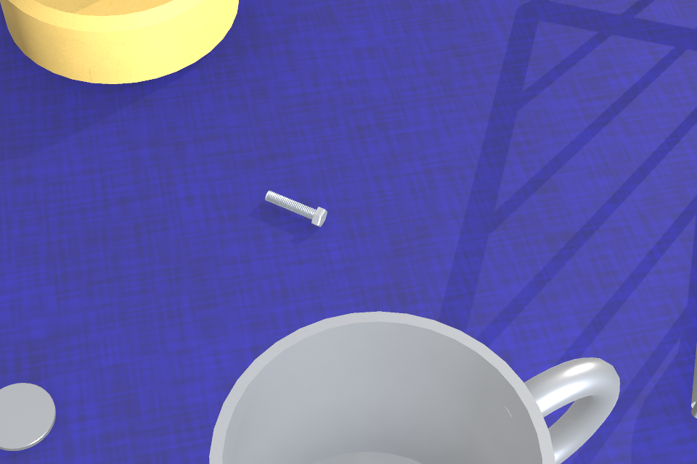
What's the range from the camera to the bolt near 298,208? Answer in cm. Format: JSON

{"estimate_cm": 40.4}

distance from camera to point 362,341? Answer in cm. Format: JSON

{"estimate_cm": 29.7}

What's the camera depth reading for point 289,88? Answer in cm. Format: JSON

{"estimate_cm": 44.4}

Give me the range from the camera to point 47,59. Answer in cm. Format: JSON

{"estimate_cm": 43.5}

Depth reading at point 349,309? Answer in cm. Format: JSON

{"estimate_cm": 38.5}

